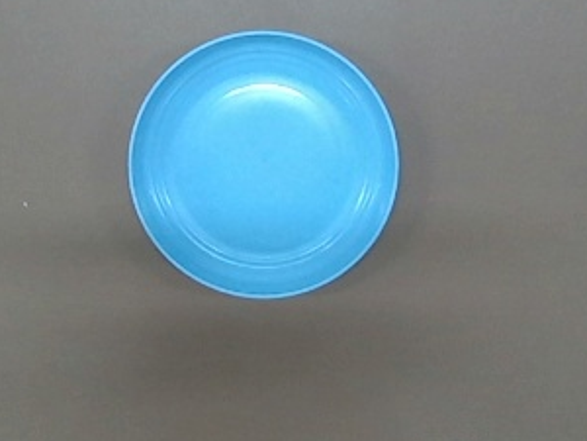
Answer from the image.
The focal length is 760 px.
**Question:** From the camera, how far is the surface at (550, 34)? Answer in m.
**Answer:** 0.563 m

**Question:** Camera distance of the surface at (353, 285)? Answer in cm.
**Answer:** 59.8 cm

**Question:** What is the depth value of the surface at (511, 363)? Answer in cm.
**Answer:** 61.4 cm

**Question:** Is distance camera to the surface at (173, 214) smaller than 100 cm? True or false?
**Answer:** true

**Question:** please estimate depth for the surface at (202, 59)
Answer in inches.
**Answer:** 21.4 in

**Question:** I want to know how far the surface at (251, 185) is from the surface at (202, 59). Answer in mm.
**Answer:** 101 mm

